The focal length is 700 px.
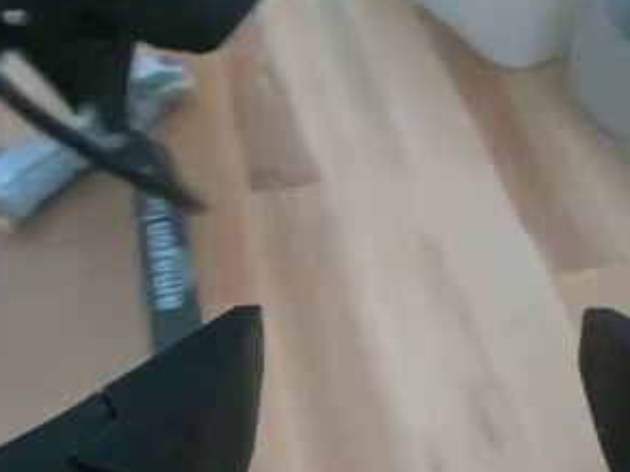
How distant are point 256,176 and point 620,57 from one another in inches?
7.87

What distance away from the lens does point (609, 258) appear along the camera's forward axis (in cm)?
33.6

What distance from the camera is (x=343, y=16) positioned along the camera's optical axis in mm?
464

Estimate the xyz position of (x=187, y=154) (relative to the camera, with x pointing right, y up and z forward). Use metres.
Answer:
(-0.068, 0.044, 0.385)

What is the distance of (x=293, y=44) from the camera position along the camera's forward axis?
17.55 inches

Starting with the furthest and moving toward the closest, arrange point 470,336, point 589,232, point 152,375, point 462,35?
point 462,35
point 589,232
point 470,336
point 152,375

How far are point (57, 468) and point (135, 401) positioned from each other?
0.045 ft

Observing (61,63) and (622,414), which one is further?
(61,63)

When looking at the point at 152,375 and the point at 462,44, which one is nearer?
the point at 152,375

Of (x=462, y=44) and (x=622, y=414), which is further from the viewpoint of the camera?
(x=462, y=44)

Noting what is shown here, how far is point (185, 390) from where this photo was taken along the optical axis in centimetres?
7.7

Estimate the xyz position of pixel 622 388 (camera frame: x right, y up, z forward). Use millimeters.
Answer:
(41, -20, 91)

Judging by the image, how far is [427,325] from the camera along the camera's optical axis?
12.43 inches

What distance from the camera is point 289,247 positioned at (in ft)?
1.131

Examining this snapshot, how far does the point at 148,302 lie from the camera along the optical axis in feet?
1.075

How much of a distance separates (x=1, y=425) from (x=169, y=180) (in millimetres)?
139

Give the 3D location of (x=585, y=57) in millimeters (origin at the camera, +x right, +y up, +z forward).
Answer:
(151, 99, 379)

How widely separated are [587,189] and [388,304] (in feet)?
0.428

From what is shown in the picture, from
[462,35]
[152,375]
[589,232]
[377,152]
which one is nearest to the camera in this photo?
[152,375]

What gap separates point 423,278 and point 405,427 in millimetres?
74

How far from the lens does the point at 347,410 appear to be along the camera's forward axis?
0.292m

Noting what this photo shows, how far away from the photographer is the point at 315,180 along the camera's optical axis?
1.220 feet

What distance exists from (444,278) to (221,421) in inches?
10.12
